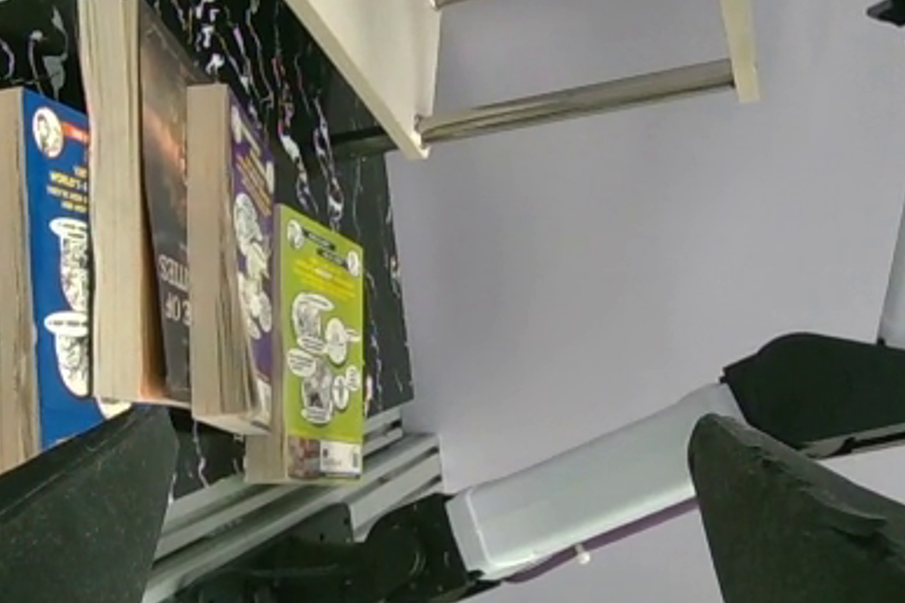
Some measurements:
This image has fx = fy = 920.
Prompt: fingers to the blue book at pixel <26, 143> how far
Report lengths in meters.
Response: 0.331 meters

